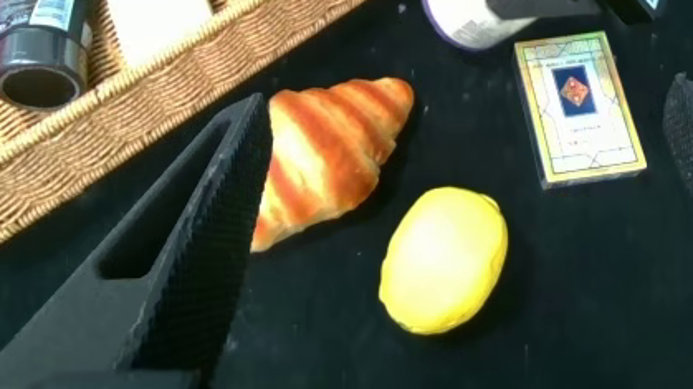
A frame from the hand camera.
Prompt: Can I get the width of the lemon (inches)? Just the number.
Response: 2.3

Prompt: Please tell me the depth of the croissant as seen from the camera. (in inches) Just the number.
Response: 12.0

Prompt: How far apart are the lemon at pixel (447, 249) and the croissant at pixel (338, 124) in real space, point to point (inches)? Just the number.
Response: 3.7

